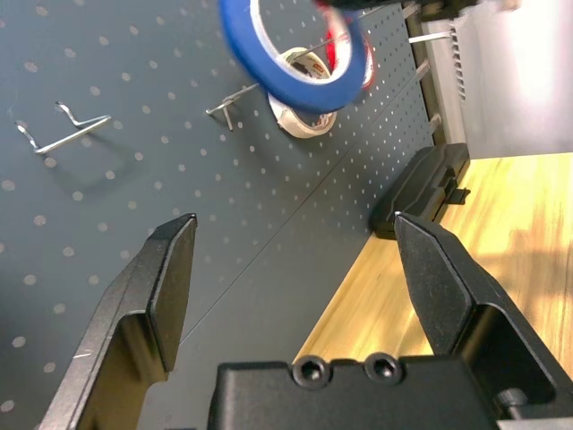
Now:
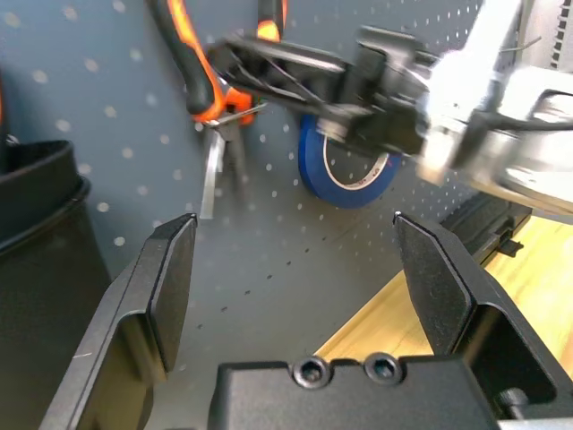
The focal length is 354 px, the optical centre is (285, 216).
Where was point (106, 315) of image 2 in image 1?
on the gripper
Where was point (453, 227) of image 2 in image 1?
[398, 194]
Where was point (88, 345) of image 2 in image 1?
on the gripper
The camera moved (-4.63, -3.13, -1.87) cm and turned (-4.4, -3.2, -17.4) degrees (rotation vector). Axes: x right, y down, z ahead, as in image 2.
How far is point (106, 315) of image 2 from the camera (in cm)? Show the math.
Same point in image 1: it moves with the camera, so can't triangulate
Depth ~ 7.7 cm
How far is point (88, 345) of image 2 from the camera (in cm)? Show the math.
Same point in image 1: it moves with the camera, so can't triangulate
Depth ~ 7.0 cm
